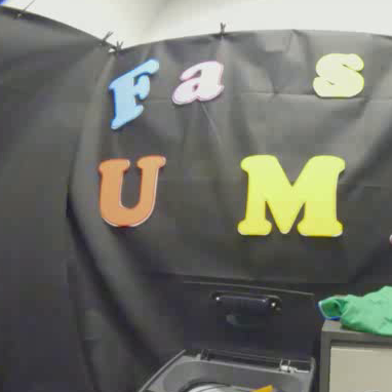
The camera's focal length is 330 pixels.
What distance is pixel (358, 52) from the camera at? approximately 108.6cm
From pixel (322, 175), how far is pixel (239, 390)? approximately 81.0cm
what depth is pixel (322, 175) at approximately 105.8cm
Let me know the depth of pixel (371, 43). approximately 107.6cm
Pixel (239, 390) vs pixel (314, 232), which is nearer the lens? pixel (239, 390)
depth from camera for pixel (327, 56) approximately 112.7cm
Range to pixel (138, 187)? approximately 131.4cm
